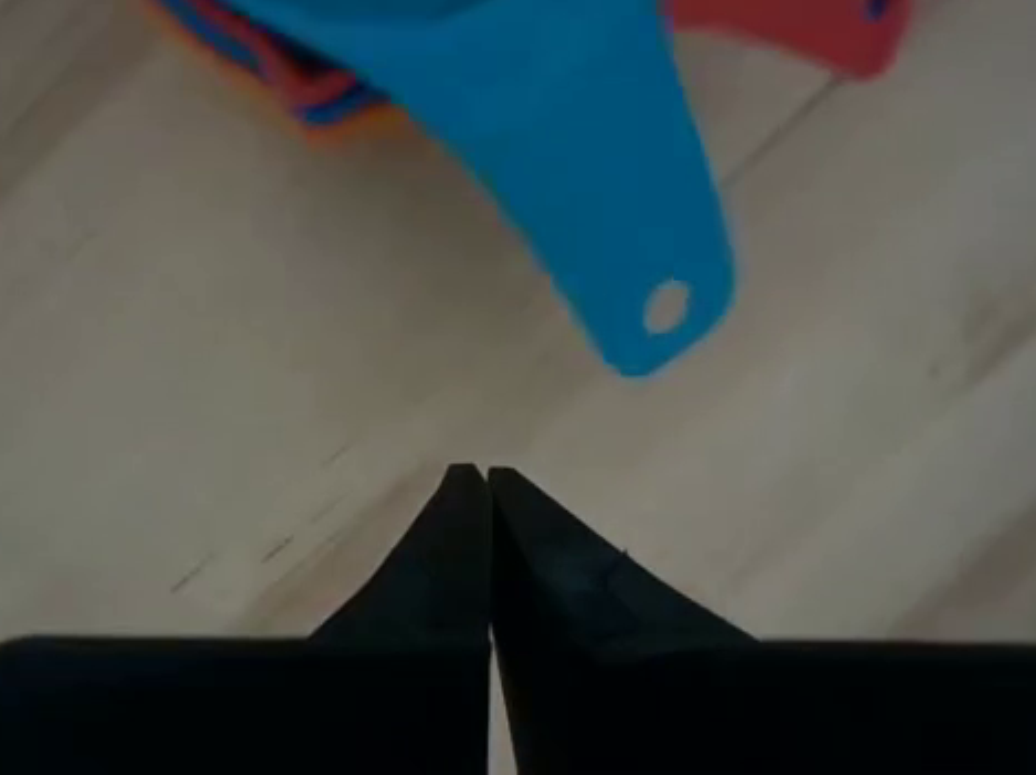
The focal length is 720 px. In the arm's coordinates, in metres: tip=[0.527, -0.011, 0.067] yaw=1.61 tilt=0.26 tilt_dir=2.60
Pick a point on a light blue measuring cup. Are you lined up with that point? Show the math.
Light blue measuring cup: pixel (526, 67)
Spot straight below the gripper: (431, 425)
Offset right in the picture ≈ 0.004 m
Offset up in the picture ≈ 0.065 m
Picture right, in the arm's axes = (cos(yaw), sin(yaw)) = (cos(1.61), sin(1.61)) = (-0.039, 0.999)
Picture up, in the arm's axes = (-sin(yaw), cos(yaw)) = (-0.999, -0.039)
Move = offset right * picture right + offset up * picture up = 0.004 * (-0.039, 0.999) + 0.065 * (-0.999, -0.039) = (-0.065, 0.001) m
New position = tip + move = (0.527, -0.011) + (-0.065, 0.001) = (0.462, -0.010) m
Distance to move = sqrt((-0.065)^2 + 0.001^2) = 0.065 m
Lined up (within 0.02 m)? 0.065 >= 0.02, so no
